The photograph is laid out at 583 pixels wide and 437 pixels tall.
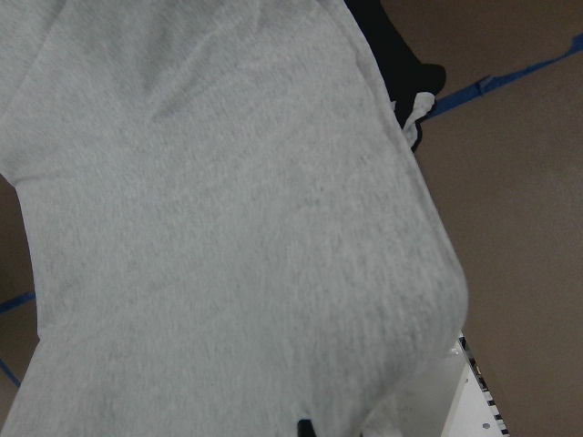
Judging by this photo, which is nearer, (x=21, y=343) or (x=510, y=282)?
(x=510, y=282)

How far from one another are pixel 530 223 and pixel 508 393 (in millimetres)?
173

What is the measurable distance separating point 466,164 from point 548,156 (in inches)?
2.21

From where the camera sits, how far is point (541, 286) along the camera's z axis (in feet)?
1.137

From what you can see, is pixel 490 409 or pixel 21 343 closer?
pixel 490 409

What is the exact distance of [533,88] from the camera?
0.290 meters

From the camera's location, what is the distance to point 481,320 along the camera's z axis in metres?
0.368

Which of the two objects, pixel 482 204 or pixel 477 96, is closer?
pixel 477 96

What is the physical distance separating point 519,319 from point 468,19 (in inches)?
9.71

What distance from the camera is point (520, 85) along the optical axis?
0.291 meters

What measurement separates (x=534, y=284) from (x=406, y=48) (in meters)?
0.217

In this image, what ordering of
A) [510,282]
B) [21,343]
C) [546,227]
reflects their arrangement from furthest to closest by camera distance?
[21,343] → [510,282] → [546,227]

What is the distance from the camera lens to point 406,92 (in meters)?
0.303

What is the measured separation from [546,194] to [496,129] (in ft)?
0.212

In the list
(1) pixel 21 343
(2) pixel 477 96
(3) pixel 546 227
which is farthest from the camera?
(1) pixel 21 343

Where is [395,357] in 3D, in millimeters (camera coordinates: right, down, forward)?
(43, 59, 177)

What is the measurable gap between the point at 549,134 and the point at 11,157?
43.2 cm

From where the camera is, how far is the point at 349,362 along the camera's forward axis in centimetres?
18.2

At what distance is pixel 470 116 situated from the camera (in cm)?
30.5

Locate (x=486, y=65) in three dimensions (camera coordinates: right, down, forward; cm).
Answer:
(13.4, -10.5, 28.9)

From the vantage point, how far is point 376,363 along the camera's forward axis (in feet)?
0.587

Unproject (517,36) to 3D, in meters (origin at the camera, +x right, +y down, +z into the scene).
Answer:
(0.150, -0.120, 0.280)

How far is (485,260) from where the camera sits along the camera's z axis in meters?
0.346
